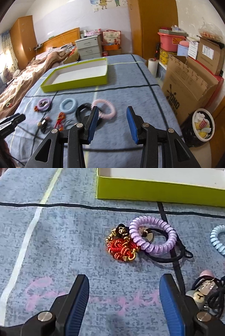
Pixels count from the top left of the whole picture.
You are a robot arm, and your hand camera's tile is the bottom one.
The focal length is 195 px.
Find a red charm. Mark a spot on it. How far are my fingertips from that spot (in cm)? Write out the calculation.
Where the fingertips would meet: pixel (122, 279), depth: about 13.1 cm
Red charm: pixel (122, 248), depth: about 18.6 cm
Forward = object depth - fingertip depth = 18.6 - 13.1 = 5.5 cm
Right of the fingertips: about -0.1 cm
Down from the fingertips: about -1.7 cm
Distance = sqrt(forward^2 + right^2 + down^2) = sqrt(5.5^2 + (-0.1)^2 + (-1.7)^2) = 5.8 cm
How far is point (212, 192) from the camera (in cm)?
25.3
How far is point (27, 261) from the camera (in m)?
0.173
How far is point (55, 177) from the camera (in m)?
0.286
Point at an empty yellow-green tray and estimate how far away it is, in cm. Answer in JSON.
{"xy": [176, 193], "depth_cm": 25.4}
